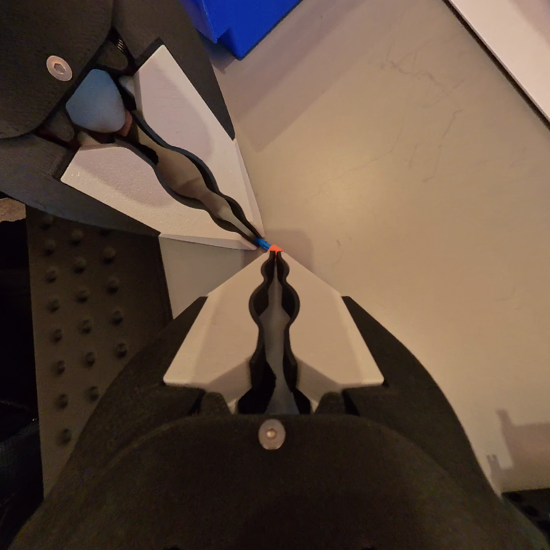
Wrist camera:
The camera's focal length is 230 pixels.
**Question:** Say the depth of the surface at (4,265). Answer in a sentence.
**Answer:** The z-distance from the camera to the surface at (4,265) is 22.9 cm.

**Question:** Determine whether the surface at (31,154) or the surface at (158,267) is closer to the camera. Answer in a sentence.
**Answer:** Of the surface at (31,154) and the surface at (158,267), the camera is closer to the surface at (31,154).

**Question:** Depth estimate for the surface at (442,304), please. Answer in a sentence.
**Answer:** From the viewpoint of this photo, the surface at (442,304) is 14.0 cm away.

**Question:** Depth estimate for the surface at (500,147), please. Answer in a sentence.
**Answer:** The distance between the camera and the surface at (500,147) comes out to 14.7 cm.

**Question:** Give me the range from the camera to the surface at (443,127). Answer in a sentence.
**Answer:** The surface at (443,127) is at a depth of 15.5 cm.

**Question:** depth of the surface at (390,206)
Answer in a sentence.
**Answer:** From the viewpoint of this photo, the surface at (390,206) is 15.4 cm away.

